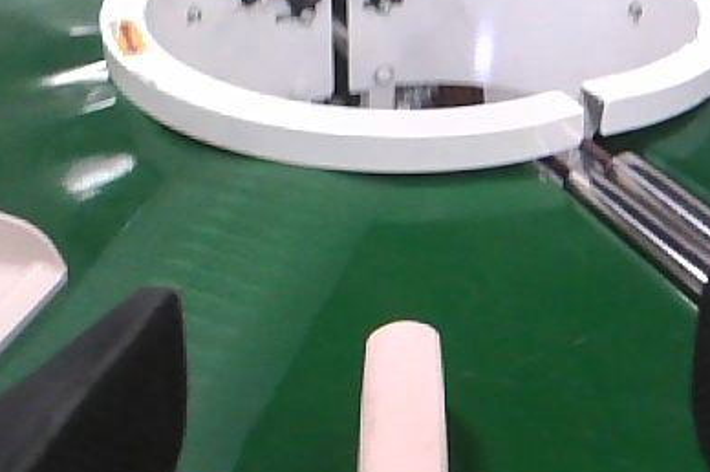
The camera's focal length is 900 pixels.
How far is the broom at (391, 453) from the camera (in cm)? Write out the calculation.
Actual size ≈ 3.9 cm
Opposite edges: (357, 453), (447, 453)
Size in the image = 447 − 357 = 90 px
Distance = focal length × actual size / size in the image = 900 × 3.9 / 90 = 39.0 cm
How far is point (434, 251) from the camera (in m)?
0.608
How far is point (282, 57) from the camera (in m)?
1.136
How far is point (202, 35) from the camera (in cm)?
101.2
